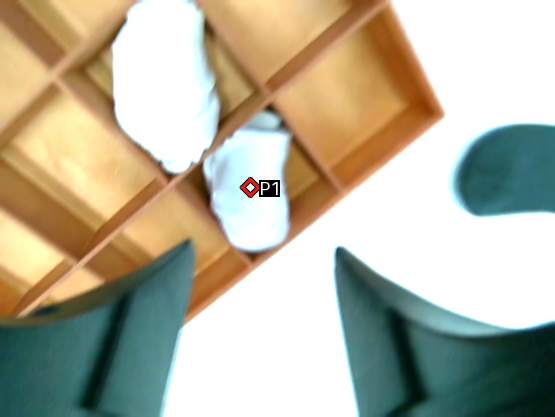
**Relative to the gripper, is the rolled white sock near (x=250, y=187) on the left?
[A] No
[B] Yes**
B

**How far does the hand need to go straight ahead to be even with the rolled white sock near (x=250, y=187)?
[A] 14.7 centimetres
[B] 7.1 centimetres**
B

